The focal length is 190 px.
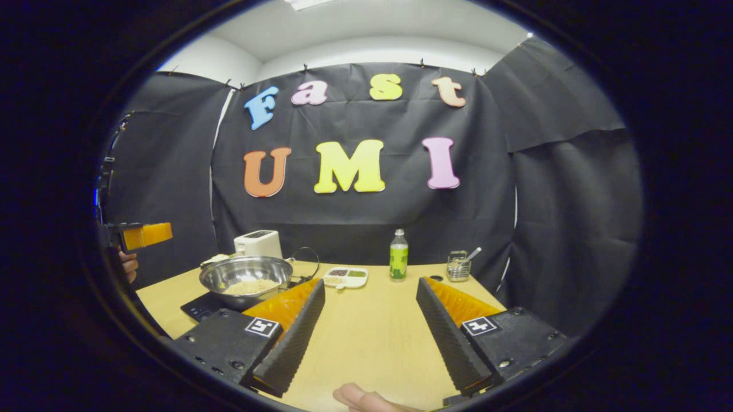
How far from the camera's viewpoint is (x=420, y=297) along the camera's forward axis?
0.13 metres

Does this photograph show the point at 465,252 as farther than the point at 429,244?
No

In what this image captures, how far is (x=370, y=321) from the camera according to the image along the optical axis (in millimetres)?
380

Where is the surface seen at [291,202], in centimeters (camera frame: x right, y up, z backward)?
(-40.6, 4.6, -91.6)

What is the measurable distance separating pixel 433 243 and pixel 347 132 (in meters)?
0.80

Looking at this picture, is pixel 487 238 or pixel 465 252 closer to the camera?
pixel 465 252

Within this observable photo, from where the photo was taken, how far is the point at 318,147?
0.92 metres

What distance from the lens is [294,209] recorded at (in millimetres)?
917

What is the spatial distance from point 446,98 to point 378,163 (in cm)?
64.8

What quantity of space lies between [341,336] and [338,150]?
911mm

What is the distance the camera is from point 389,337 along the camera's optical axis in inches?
12.13

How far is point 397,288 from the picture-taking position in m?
0.56

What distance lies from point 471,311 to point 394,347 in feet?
1.02

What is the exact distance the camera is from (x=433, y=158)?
33.78 inches

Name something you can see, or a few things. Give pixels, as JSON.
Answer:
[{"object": "pot", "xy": [247, 274]}]

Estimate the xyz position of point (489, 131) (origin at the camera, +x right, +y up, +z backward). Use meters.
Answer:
(0.696, 0.516, -0.798)

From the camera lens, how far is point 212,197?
85.7cm

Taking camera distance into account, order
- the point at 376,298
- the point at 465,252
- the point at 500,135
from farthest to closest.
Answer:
the point at 500,135, the point at 465,252, the point at 376,298
